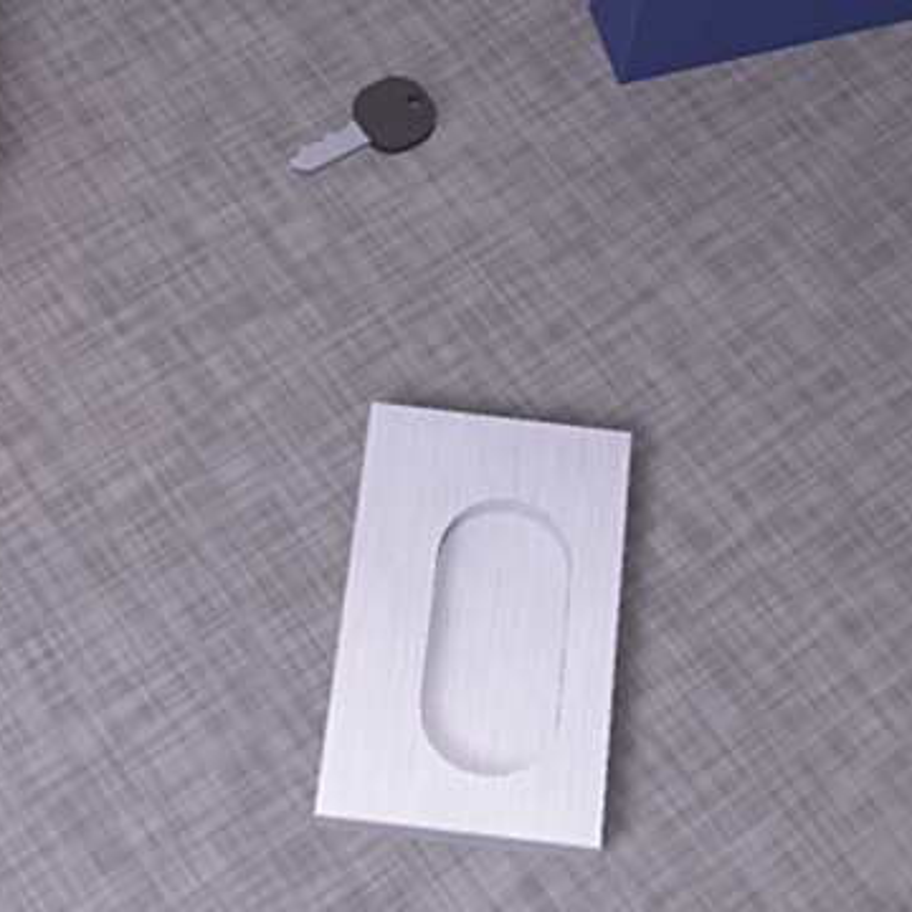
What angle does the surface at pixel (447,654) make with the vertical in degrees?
90 deg
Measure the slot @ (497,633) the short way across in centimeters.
3 cm
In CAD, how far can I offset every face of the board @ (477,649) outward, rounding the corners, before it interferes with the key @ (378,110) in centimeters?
7 cm
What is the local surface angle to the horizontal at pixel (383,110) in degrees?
0 deg
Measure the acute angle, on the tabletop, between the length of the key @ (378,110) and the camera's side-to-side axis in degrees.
32 deg
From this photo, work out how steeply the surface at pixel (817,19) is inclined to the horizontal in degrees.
90 deg
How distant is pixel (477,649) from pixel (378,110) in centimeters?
14 cm
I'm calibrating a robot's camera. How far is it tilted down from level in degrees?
66 deg
